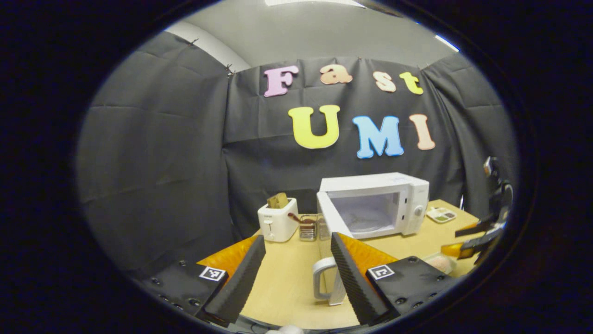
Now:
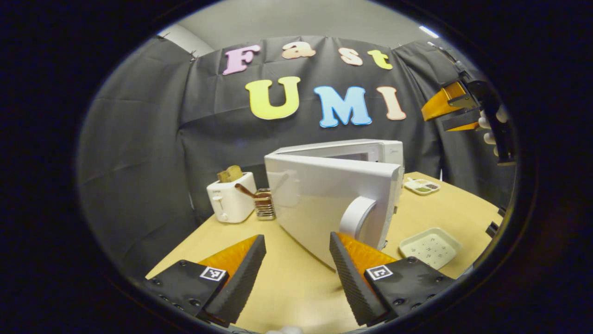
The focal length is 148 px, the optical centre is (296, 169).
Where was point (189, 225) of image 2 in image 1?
[225, 238]
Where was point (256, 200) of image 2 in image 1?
[301, 225]
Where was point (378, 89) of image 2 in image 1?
[410, 117]
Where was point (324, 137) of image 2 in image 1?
[361, 168]
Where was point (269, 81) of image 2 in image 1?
[311, 109]
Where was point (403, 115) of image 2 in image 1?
[432, 144]
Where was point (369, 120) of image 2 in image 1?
[401, 151]
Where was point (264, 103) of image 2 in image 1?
[307, 131]
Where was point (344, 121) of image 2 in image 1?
[379, 152]
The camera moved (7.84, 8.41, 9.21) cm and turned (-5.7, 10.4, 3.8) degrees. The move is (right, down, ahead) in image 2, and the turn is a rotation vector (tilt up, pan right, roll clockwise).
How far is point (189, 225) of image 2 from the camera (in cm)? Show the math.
In image 1: (225, 238)
Lens distortion: too large to triangulate
Depth ≈ 68.6 cm
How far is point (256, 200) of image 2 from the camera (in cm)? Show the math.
In image 1: (301, 225)
Lens distortion: too large to triangulate
Depth ≈ 52.9 cm
